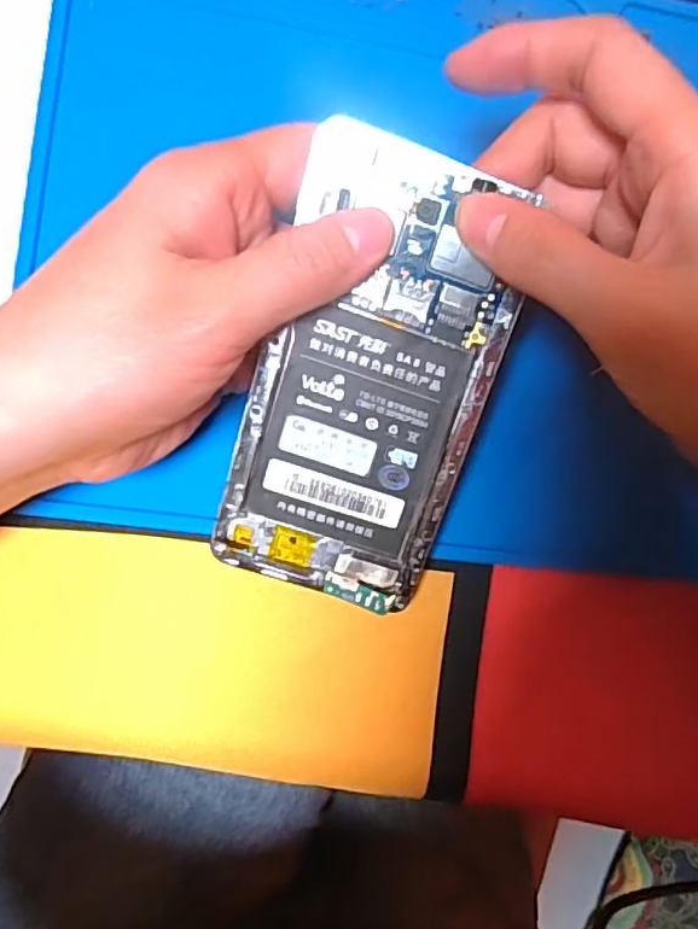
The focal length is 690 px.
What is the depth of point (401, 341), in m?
0.213
